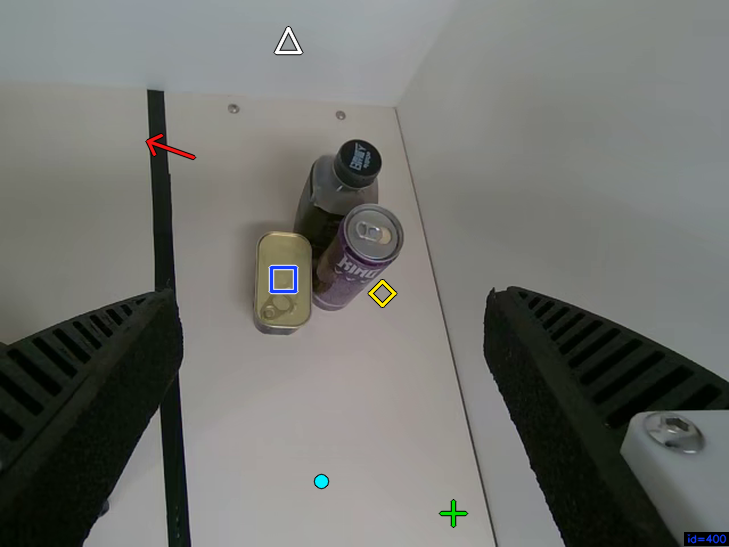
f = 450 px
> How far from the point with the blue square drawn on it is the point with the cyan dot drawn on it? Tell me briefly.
Estimated: 203 mm.
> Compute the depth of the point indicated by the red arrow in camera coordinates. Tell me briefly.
The depth is 506 mm.
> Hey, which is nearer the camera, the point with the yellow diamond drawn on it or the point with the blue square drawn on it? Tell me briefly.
The closer one is the point with the blue square drawn on it.
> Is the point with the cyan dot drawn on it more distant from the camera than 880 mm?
no
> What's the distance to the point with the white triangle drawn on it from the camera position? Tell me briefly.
The point with the white triangle drawn on it sits about 502 mm away.
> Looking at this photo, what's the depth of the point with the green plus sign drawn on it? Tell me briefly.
Estimated at 471 mm.
